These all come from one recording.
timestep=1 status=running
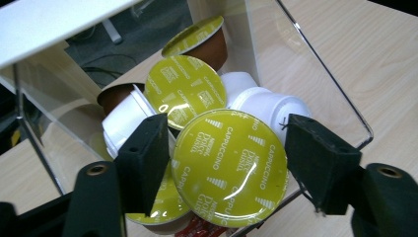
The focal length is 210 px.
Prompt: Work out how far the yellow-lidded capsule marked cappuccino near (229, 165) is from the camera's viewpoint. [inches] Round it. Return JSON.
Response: {"answer_in": 4}

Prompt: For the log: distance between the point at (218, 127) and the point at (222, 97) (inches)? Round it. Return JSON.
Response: {"answer_in": 2}

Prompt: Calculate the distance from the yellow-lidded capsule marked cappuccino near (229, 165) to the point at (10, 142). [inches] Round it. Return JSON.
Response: {"answer_in": 67}

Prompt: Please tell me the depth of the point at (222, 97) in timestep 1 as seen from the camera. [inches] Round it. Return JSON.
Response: {"answer_in": 6}

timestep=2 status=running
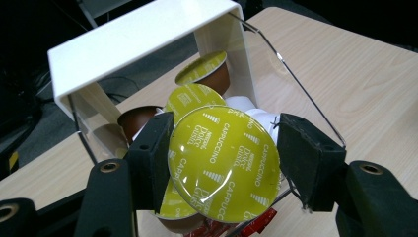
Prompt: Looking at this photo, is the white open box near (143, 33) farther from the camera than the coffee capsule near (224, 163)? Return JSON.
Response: {"answer": true}

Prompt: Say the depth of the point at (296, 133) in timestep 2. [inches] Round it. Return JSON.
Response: {"answer_in": 3}

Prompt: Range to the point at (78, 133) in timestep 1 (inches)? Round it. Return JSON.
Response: {"answer_in": 5}

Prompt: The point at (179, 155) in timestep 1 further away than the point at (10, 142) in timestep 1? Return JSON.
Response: {"answer": false}

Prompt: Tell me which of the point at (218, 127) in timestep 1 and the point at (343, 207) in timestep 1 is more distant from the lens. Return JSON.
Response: {"answer": "point at (218, 127) in timestep 1"}

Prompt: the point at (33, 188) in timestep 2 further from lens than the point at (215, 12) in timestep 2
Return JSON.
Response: {"answer": true}

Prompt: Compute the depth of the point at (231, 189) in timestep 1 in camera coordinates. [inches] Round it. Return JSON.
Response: {"answer_in": 3}

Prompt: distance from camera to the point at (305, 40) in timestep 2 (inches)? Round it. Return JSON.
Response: {"answer_in": 20}

